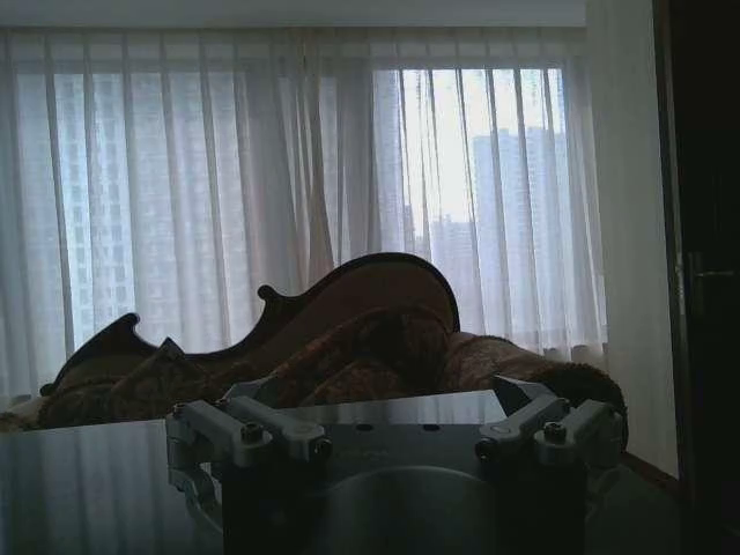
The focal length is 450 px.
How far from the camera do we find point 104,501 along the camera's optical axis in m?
0.40

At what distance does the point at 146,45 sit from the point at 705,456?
3.14m

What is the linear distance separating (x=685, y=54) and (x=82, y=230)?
2757 mm

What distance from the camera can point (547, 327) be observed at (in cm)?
262.0

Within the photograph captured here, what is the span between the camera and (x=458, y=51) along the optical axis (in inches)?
100.78

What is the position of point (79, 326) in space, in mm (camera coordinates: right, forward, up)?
(-1477, 2311, -239)

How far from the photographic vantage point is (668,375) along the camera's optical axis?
5.834 feet

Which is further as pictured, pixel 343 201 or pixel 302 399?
pixel 343 201

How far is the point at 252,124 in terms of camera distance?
7.953ft

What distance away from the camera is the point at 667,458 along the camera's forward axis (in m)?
1.82

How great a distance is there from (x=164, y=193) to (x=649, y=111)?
2263 mm

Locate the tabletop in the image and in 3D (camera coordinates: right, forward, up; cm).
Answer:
(104, 474), at (-26.8, 45.9, -20.0)

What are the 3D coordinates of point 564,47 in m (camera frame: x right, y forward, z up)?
(1.172, 2.631, 1.367)

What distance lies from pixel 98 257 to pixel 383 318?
5.316 ft

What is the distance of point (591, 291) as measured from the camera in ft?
8.74

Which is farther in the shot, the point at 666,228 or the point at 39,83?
the point at 39,83

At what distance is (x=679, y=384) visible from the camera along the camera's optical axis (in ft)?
5.61

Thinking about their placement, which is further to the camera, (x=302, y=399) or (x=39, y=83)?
(x=39, y=83)
